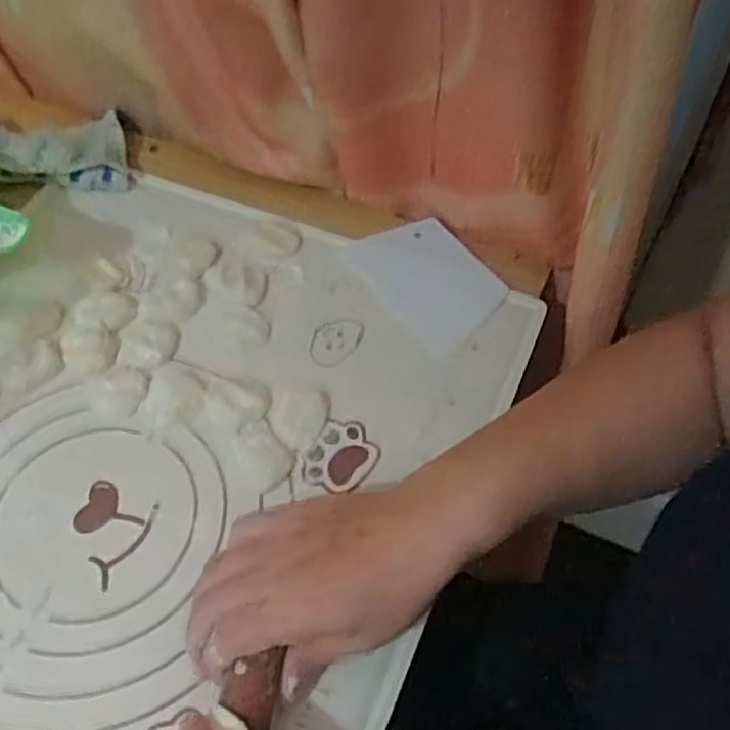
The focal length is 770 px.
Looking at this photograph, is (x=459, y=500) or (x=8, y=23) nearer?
(x=459, y=500)

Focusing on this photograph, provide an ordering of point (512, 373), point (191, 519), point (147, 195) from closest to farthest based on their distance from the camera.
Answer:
point (191, 519) → point (512, 373) → point (147, 195)

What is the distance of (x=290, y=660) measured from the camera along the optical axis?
38.3 centimetres

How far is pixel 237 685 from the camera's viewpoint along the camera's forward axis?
0.37m

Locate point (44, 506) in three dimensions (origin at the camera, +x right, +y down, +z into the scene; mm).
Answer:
(-192, 85, 459)

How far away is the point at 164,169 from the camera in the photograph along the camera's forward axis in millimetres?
655

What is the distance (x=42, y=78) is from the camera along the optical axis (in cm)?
66.0

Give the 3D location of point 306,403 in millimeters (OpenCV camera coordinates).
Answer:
(-38, 25, 494)

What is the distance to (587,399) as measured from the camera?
404 mm

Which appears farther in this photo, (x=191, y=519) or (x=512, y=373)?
(x=512, y=373)

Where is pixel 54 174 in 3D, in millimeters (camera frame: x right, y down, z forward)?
(-247, -152, 611)

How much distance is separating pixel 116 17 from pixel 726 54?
0.45 meters

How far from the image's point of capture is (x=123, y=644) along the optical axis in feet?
1.36

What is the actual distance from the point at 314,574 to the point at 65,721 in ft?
0.51

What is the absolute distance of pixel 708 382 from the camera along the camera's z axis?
0.38m

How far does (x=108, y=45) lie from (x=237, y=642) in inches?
17.13

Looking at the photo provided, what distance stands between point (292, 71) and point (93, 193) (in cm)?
20.9

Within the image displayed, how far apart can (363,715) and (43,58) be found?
1.841 ft

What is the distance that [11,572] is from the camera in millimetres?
436

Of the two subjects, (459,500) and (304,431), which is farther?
(304,431)

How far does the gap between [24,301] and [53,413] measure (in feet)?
0.36

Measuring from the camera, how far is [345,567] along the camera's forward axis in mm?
362

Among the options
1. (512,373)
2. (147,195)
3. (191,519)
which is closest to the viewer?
(191,519)
